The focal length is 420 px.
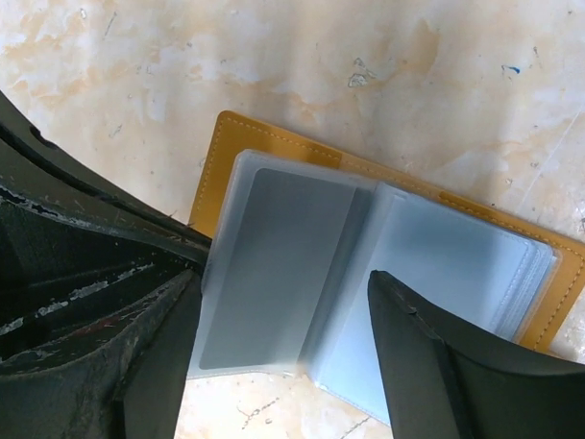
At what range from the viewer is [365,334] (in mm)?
173

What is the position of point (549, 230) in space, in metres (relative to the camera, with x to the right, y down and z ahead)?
(0.095, 0.004, 0.151)

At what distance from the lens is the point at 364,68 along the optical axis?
0.566ft

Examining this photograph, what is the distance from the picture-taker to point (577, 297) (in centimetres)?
14.9

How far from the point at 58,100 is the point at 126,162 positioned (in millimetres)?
65

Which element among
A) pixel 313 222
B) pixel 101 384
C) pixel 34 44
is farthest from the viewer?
pixel 34 44

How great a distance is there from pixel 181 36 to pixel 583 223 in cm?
19.6

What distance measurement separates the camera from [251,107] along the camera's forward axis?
0.20 meters

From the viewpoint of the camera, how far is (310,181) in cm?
14.8

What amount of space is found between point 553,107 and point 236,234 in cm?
12.1

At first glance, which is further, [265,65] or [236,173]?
[265,65]

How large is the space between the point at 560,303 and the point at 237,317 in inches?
4.74

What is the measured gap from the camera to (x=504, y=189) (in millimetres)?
156

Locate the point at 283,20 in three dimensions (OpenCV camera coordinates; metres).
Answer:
(-0.004, -0.089, 0.185)

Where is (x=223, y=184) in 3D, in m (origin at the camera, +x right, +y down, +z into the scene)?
(-0.034, -0.017, 0.206)

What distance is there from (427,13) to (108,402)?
0.542ft

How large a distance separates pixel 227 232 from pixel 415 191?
0.08m

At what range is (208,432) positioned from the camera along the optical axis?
23.3cm

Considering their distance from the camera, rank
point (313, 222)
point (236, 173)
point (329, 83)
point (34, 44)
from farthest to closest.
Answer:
point (34, 44) > point (329, 83) > point (313, 222) > point (236, 173)

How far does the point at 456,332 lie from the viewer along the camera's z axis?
87 millimetres

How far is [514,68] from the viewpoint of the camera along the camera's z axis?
150mm

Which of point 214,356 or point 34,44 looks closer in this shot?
point 214,356

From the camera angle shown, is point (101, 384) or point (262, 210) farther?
point (262, 210)
